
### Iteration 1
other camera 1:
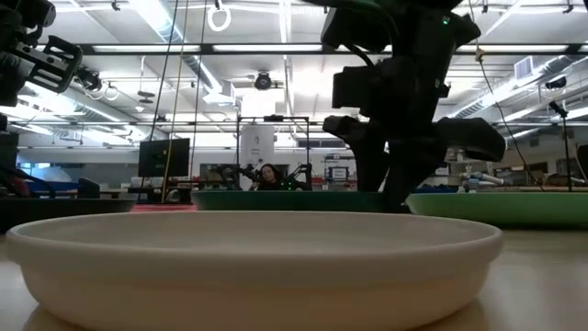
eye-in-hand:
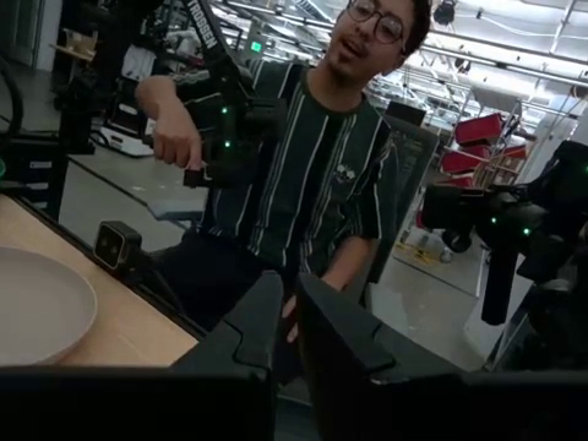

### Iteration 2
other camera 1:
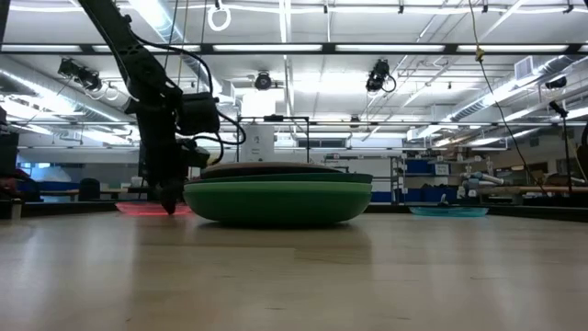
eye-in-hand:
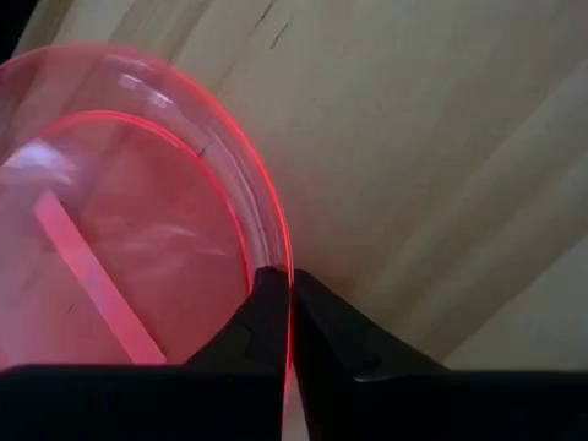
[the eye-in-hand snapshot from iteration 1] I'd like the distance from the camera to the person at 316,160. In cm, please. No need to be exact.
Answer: I'd estimate 74 centimeters.
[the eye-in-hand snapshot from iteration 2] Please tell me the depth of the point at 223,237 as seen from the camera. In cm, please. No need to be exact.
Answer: About 11 centimeters.
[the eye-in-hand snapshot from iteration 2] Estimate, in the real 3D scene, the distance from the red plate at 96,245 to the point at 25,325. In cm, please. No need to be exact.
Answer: Approximately 5 centimeters.
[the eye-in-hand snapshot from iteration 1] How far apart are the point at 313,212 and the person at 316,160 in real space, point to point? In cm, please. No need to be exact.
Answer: Just about 10 centimeters.
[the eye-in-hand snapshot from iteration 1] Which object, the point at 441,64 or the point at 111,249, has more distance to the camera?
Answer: The point at 441,64 sits farther back.
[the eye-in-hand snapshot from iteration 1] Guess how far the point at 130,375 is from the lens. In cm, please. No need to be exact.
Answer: Roughly 3 centimeters.
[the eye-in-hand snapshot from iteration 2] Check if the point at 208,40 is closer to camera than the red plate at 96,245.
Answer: Yes.
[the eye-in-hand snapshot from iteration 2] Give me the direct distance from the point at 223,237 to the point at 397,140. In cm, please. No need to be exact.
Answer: It comes to 5 centimeters.
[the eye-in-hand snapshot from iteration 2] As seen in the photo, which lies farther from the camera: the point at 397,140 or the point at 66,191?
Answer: The point at 66,191 is the more distant one.
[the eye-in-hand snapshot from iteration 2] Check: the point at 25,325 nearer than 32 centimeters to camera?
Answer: Yes.
